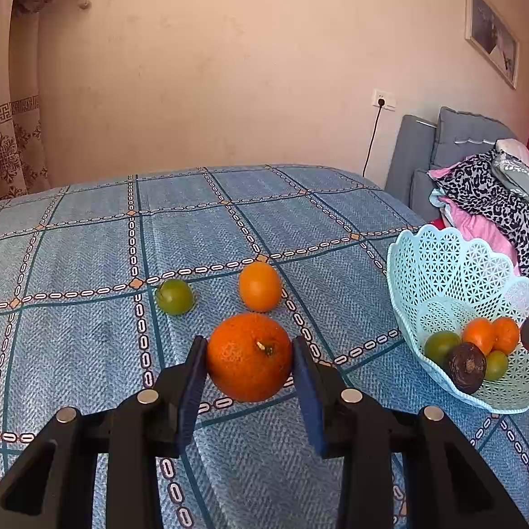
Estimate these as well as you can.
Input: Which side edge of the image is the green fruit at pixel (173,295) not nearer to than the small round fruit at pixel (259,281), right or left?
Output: right
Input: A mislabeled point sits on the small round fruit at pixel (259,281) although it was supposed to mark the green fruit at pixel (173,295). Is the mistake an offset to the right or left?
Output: right
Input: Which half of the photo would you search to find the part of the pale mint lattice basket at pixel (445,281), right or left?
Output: right
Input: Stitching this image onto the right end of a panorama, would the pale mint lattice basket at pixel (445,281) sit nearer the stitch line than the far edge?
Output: no
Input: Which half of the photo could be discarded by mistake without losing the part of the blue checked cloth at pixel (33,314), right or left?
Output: right
